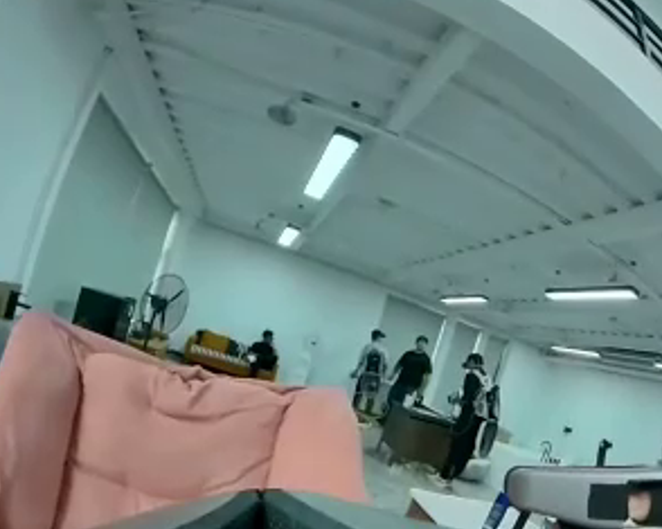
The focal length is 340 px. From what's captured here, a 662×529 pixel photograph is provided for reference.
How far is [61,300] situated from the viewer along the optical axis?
234.8 centimetres

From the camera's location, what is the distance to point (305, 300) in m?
5.172

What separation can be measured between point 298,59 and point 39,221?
2.037 metres

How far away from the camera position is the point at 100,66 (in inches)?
76.87

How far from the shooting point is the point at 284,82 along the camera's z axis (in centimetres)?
248.5

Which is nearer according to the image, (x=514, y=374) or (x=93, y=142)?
(x=93, y=142)

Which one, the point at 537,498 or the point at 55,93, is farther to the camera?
the point at 55,93

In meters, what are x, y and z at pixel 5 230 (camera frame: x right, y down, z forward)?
(-1.837, -0.279, 1.438)

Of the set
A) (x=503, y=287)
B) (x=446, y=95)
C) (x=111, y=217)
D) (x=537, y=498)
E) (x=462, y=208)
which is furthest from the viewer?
(x=503, y=287)

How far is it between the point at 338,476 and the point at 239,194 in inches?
186.36

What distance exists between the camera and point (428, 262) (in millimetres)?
5463

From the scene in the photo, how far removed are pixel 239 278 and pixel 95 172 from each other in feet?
9.254

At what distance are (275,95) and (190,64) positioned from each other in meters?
0.722

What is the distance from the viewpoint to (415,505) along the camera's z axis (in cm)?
128.6

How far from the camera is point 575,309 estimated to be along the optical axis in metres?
4.863

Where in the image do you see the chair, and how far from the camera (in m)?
[133, 442], 0.443 m

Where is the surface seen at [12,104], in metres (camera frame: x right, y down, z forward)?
(-1.557, -0.917, 1.242)

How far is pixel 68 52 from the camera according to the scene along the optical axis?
1.562 m
